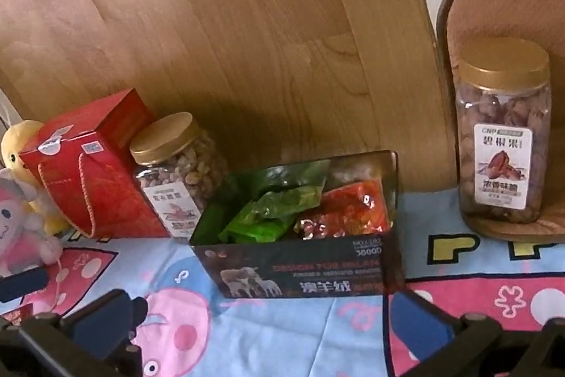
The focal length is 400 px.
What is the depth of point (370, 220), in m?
0.370
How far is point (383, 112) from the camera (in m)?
0.457
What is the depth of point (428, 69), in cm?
39.7
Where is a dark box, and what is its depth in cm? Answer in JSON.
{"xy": [350, 265], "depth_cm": 33.9}
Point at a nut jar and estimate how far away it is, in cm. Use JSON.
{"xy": [504, 76], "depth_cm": 27.2}
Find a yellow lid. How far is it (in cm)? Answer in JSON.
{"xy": [167, 136], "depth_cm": 44.9}
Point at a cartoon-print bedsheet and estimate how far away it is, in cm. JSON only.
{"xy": [206, 345], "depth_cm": 38.6}
